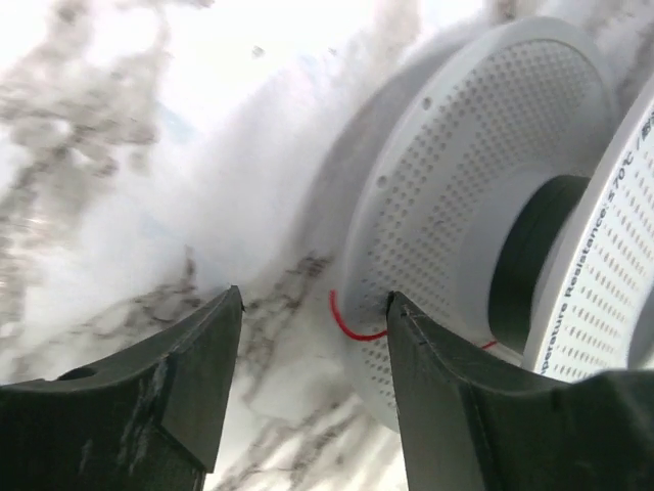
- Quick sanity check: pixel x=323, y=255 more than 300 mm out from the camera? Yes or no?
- No
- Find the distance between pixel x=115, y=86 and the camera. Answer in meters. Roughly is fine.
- The camera is 0.12 m from pixel x=115, y=86.
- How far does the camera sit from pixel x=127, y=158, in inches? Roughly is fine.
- Roughly 5 in.
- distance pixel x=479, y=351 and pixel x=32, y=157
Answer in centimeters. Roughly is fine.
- Around 13 cm.
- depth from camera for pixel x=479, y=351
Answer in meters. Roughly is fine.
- Depth: 0.09 m.
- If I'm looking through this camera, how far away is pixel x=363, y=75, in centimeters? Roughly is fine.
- Roughly 15 cm.
